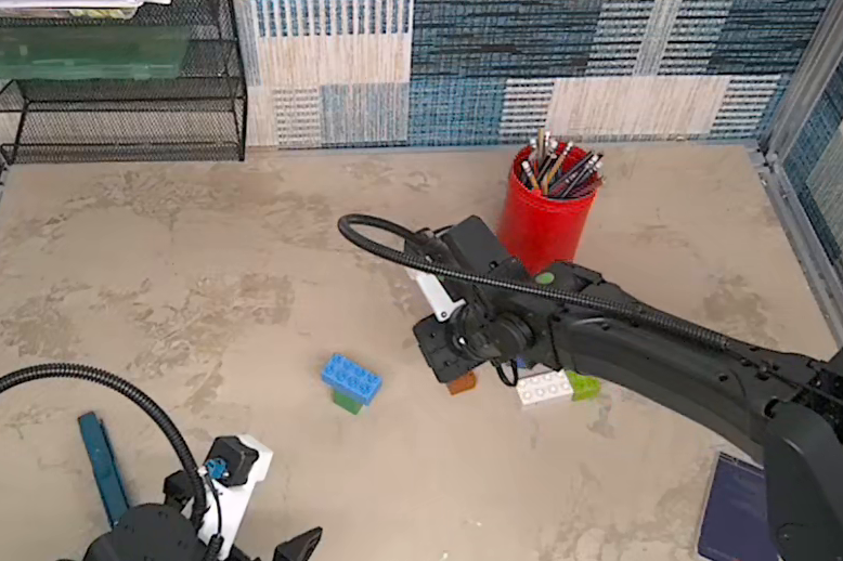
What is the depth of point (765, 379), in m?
0.52
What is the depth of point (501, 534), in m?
0.88
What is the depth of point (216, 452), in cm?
64.5
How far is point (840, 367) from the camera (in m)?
0.51
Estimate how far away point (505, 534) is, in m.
0.87
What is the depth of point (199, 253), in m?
1.13
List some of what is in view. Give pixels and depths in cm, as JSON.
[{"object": "pens in cup", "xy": [560, 169], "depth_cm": 103.9}, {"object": "black wire mesh shelf", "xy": [158, 78], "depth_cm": 96.1}]
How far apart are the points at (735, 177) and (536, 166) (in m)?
0.41
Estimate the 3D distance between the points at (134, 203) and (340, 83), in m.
0.34
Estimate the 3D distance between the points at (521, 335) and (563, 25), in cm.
61.3
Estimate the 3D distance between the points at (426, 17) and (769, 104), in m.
0.55
